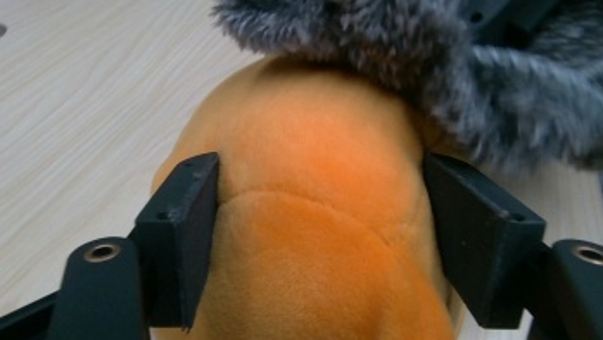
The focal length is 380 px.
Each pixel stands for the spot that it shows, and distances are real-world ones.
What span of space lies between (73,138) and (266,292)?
23.1 centimetres

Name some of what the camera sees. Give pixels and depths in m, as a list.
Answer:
- orange plush toy [308,233]: 0.077 m

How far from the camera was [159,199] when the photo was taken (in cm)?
7.1

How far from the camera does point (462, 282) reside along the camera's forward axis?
8.2 centimetres

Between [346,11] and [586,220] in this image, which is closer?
[346,11]

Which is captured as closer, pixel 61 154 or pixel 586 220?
pixel 586 220

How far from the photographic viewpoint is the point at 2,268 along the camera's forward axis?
18.4 centimetres

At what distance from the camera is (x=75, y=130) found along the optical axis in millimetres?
252

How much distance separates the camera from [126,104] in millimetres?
271

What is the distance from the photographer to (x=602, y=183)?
224mm

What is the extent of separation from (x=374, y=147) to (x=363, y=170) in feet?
0.05

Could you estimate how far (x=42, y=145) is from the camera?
242 millimetres

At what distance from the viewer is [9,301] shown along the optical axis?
173 mm

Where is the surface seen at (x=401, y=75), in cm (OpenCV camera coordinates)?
(2.6, -2.5, 9.8)

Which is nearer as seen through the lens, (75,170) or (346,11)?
(346,11)

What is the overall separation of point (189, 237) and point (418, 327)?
4.9 centimetres

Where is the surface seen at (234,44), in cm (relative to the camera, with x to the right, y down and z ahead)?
(-6.0, -11.2, 32.6)

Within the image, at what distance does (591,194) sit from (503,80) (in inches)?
6.89
